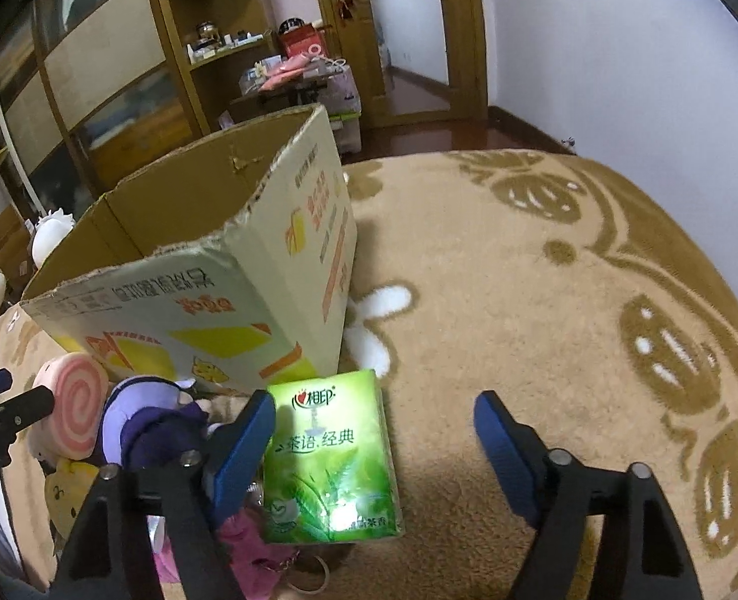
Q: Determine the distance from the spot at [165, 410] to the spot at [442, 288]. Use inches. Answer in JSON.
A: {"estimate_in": 6.5}
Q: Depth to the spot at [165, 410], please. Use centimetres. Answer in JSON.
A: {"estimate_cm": 10.4}
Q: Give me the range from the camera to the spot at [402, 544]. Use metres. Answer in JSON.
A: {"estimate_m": 0.102}
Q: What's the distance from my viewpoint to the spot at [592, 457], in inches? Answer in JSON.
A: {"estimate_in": 4.2}
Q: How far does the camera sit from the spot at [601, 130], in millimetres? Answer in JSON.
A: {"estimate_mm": 841}
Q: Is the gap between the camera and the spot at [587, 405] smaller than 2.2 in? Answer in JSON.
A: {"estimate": false}
